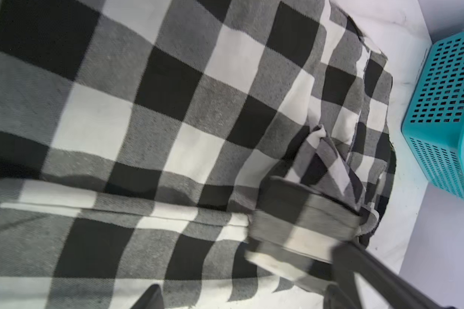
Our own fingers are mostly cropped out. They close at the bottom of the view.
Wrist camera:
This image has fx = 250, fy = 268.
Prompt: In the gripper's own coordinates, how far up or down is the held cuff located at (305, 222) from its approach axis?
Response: down: 2.7 centimetres

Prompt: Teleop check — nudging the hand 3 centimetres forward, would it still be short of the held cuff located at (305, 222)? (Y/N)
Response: Y

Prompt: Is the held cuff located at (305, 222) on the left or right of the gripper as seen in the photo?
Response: right

